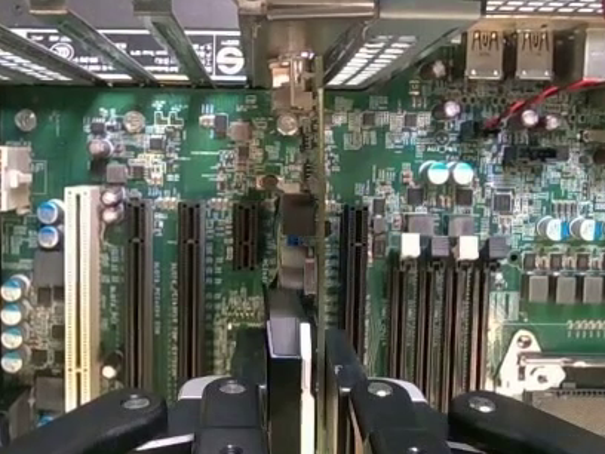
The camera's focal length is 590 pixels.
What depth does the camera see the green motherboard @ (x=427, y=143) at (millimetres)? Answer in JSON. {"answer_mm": 226}
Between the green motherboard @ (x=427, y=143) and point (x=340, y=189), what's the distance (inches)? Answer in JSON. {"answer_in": 1.5}
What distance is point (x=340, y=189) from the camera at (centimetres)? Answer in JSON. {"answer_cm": 22.6}
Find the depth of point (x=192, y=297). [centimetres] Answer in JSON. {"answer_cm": 22.1}
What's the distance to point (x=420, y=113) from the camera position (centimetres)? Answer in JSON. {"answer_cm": 22.5}
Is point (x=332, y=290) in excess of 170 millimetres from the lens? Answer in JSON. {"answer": true}
